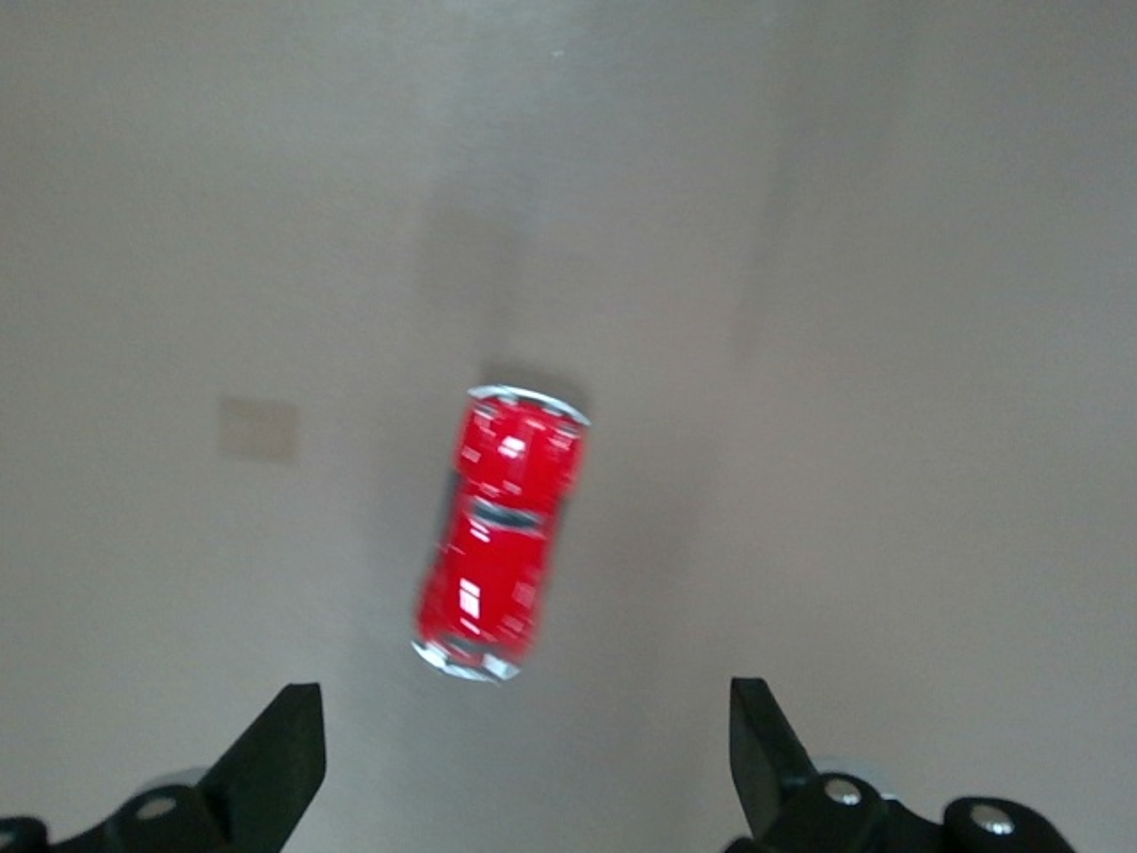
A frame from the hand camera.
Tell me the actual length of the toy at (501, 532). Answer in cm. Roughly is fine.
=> 12 cm
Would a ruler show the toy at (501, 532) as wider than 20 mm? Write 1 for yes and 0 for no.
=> 1
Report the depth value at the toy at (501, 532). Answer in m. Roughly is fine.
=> 0.25 m
